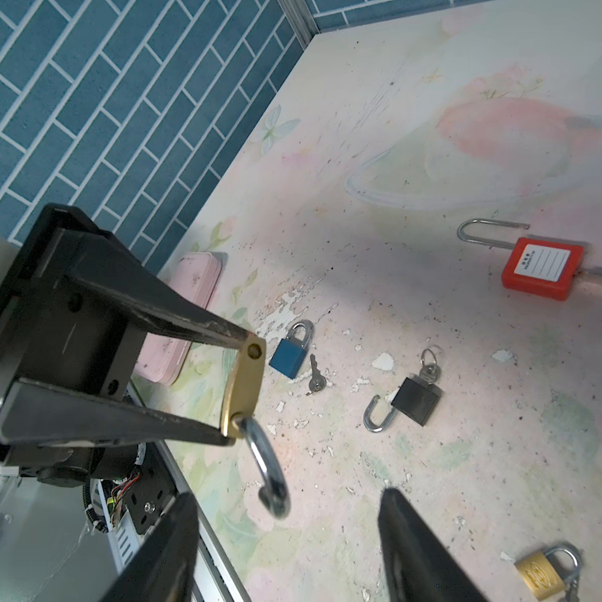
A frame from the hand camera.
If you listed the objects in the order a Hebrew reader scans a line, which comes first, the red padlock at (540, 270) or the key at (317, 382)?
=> the red padlock
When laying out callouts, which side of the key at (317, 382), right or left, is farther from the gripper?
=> right
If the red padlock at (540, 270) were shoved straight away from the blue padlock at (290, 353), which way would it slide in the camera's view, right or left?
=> right
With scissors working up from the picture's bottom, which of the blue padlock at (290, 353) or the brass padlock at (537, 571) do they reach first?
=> the brass padlock
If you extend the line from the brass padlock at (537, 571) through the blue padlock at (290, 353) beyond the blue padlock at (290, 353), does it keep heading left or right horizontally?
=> left
